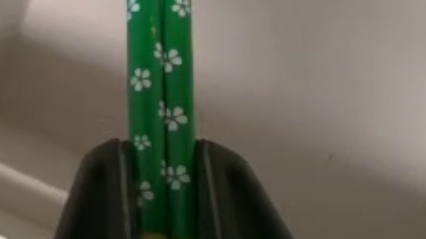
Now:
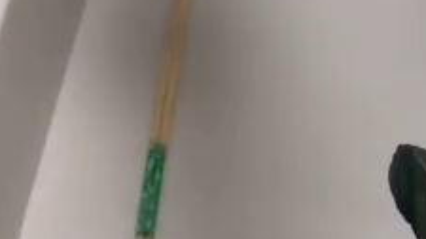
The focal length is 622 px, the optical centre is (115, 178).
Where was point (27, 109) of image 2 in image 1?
out of view
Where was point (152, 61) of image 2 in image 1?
out of view
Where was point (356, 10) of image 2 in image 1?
out of view
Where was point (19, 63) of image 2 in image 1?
out of view
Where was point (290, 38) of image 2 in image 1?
out of view
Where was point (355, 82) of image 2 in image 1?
out of view
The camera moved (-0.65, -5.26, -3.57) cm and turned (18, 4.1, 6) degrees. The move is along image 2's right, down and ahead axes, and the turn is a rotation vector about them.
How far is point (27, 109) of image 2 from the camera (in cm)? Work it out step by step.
Same point in image 1: out of view, so can't triangulate
Estimated depth ≈ 43.2 cm
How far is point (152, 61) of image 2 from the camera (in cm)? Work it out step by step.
Same point in image 1: out of view, so can't triangulate
Estimated depth ≈ 48.0 cm
